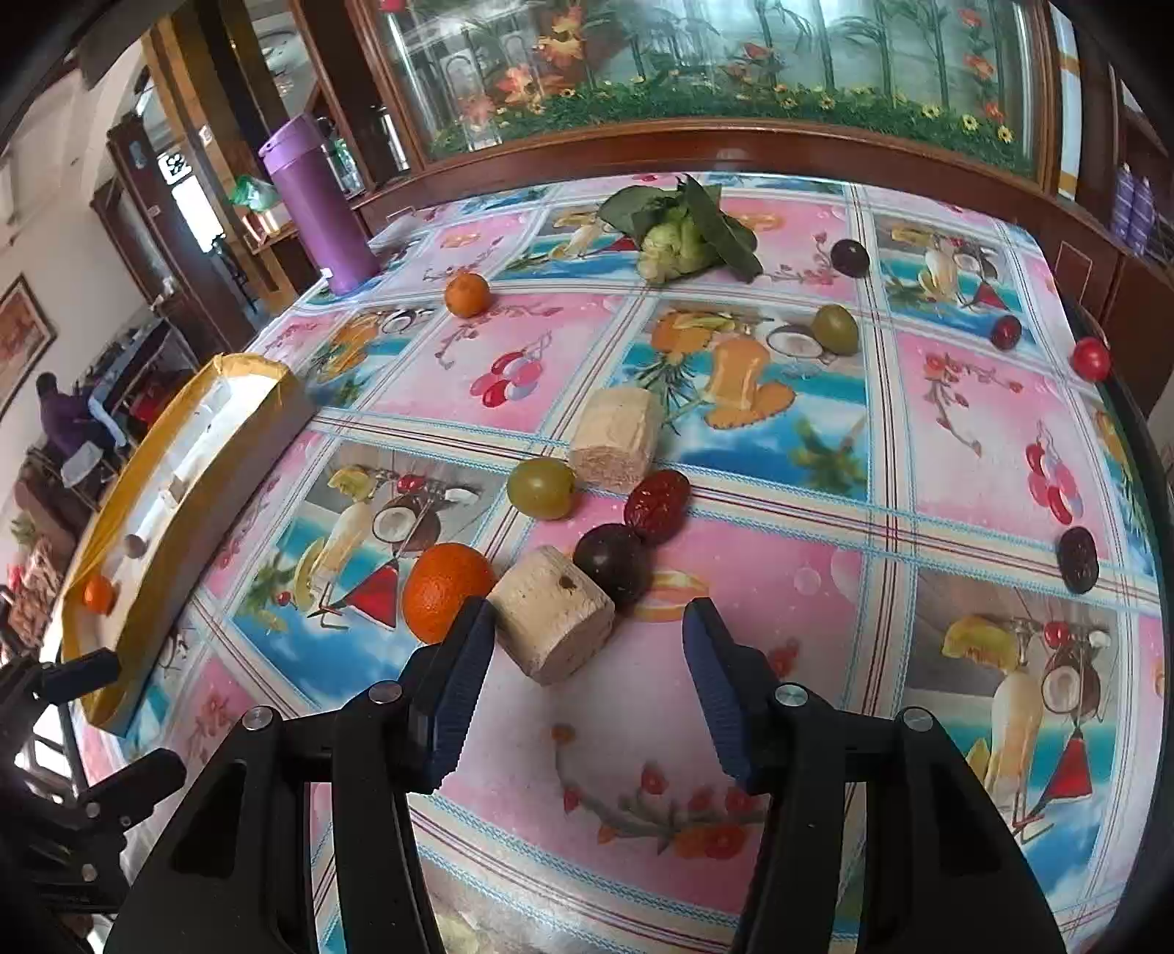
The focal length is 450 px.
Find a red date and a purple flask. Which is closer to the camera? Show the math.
Red date: at (657, 497), depth ≈ 15.0 cm
Purple flask: at (320, 209), depth ≈ 34.2 cm
Comparison: 15.0 < 34.2
Answer: red date
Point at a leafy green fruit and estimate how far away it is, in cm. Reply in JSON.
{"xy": [679, 235], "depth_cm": 23.7}
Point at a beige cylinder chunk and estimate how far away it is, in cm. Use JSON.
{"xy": [555, 613], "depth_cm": 11.3}
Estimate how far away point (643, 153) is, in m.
0.876
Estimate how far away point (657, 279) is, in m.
0.254
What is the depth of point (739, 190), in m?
0.301
